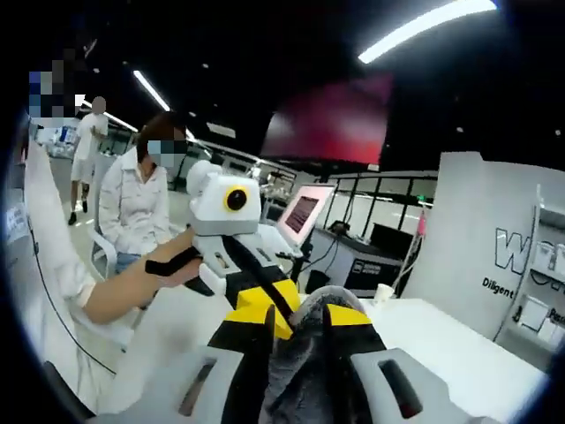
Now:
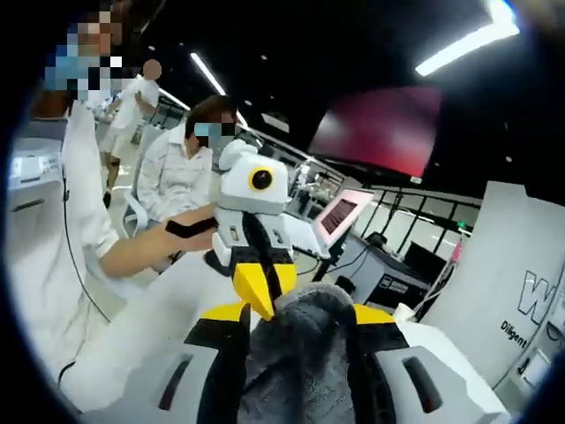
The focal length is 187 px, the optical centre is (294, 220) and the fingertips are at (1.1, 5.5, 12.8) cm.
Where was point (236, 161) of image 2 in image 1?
[205, 184]
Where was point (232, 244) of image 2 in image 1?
[224, 272]
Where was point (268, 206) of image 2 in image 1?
[246, 225]
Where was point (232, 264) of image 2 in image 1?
[231, 293]
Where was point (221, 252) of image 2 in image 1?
[212, 282]
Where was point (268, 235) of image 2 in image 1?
[254, 255]
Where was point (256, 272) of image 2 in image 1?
[260, 296]
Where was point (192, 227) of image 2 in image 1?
[172, 262]
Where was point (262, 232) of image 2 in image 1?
[247, 253]
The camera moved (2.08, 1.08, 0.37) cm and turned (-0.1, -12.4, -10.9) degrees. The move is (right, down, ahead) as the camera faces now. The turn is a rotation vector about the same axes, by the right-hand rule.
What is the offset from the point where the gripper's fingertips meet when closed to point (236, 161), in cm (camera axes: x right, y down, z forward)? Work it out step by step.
Same point in image 1: (205, 184)
Lens distortion: too large to triangulate
Estimated depth ≈ 19.1 cm
Right of the camera ≈ -6.4 cm
Down from the camera ≈ -6.5 cm
From the fingertips = (right, down, depth) - fingertips = (-6.4, -6.5, 19.1) - (1.1, 5.5, 12.8) = (-7.5, -12.0, 6.3) cm
Between the fingers? no
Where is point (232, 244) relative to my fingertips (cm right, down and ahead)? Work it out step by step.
Same point in image 1: (224, 272)
Lens distortion: too large to triangulate
Estimated depth ≈ 16.0 cm
Right of the camera ≈ -5.5 cm
Down from the camera ≈ 2.1 cm
From the fingertips = (right, down, depth) - fingertips = (-5.5, 2.1, 16.0) - (1.1, 5.5, 12.8) = (-6.6, -3.4, 3.2) cm
Between the fingers? no
